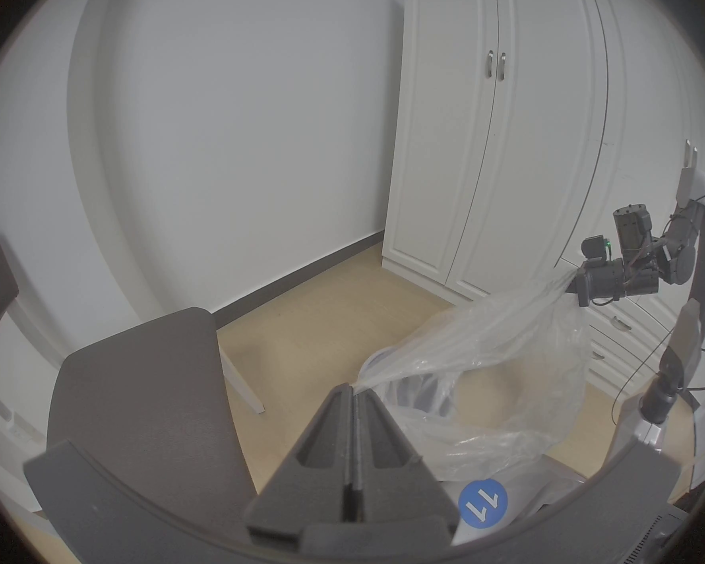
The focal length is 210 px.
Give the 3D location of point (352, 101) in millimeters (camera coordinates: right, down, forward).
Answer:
(4, -831, 758)

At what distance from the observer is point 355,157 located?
3.124 ft

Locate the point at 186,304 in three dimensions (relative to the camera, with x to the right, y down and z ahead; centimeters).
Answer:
(-62.2, 8.5, 63.9)

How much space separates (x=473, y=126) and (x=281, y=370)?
44.78 inches

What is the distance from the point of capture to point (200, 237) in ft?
1.954

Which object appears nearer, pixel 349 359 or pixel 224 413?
pixel 224 413

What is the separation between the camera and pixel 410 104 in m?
0.683

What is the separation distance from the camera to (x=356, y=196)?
109.2cm

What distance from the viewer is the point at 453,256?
34.93 inches

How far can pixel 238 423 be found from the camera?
50.9 centimetres

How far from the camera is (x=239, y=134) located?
0.529 metres

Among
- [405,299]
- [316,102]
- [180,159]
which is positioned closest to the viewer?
[180,159]

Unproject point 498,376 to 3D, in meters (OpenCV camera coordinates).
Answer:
(0.577, 0.375, 0.664)

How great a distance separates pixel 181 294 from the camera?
61.4cm

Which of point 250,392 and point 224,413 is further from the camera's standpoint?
point 250,392

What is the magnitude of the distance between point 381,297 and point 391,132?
0.961 metres

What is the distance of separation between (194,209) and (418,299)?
102.4 centimetres

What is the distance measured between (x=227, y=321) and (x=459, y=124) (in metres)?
1.250

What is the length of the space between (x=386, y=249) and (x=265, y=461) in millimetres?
1078

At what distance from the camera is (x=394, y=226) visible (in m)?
1.041

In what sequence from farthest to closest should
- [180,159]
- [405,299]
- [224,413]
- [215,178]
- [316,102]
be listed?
[405,299] → [316,102] → [215,178] → [180,159] → [224,413]

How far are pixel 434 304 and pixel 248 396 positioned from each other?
0.897 metres
